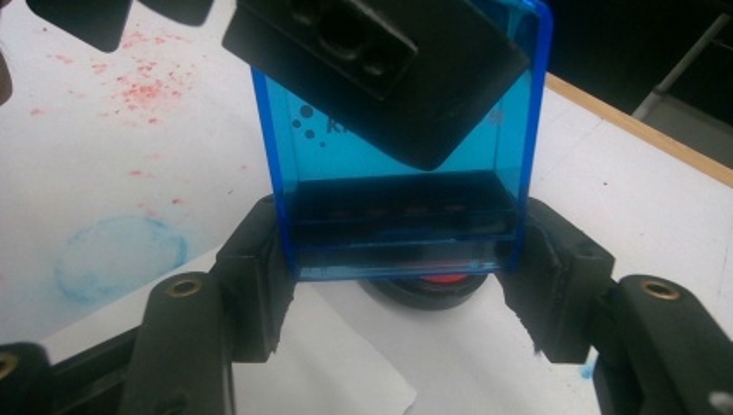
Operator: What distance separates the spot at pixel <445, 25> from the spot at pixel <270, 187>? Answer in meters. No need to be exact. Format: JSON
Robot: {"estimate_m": 0.16}
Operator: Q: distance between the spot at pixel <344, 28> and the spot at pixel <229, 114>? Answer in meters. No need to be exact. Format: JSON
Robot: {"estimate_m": 0.21}
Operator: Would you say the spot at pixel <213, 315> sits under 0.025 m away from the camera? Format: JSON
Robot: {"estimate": false}
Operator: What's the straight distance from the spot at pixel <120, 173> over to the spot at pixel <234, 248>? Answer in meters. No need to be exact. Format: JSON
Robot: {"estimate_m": 0.16}
